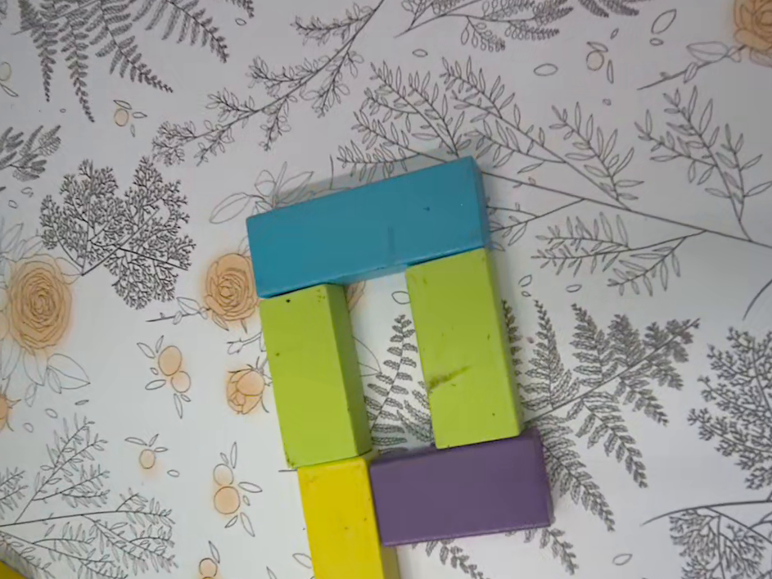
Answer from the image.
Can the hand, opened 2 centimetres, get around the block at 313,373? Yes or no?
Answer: no
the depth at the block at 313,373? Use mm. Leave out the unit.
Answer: 201
